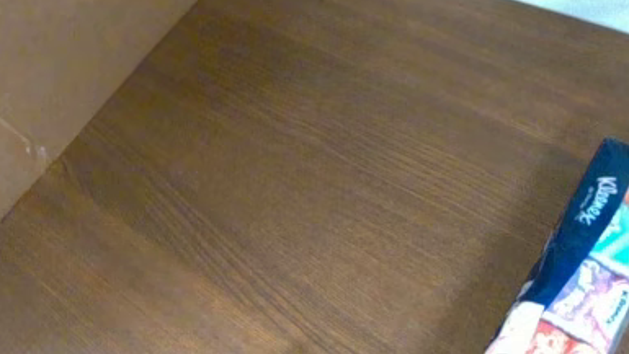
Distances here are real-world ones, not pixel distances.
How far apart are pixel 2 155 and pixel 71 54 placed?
12.9cm

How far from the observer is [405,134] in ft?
1.717

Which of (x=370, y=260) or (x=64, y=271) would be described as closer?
(x=370, y=260)

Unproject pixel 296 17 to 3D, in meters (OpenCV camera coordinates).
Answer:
(-0.022, -0.187, 0.633)

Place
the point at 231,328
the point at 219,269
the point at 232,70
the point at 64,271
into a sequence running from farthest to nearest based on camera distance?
1. the point at 232,70
2. the point at 64,271
3. the point at 219,269
4. the point at 231,328

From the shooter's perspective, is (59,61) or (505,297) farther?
(59,61)

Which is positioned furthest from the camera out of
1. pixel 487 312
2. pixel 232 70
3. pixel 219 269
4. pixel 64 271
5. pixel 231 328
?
pixel 232 70

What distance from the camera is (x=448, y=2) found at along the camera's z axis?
23.41 inches

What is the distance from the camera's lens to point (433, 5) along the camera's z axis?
59.7cm

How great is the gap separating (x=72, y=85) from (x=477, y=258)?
1.506 ft

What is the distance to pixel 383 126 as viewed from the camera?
53.3 cm

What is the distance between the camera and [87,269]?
0.522 metres

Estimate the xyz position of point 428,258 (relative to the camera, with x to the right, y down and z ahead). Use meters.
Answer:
(0.098, 0.071, 0.457)

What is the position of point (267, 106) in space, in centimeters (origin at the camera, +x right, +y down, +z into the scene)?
(-5.1, -7.5, 57.6)

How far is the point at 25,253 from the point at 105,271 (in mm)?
104

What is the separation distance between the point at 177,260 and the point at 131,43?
0.278 metres

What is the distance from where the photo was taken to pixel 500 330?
1.222ft

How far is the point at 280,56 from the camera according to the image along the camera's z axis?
60.8 centimetres

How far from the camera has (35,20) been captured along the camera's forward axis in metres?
0.520

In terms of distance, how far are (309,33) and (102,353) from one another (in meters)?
0.403

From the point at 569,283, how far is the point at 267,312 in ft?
0.798

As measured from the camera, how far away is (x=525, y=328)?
0.360m

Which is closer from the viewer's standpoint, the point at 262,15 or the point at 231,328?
the point at 231,328
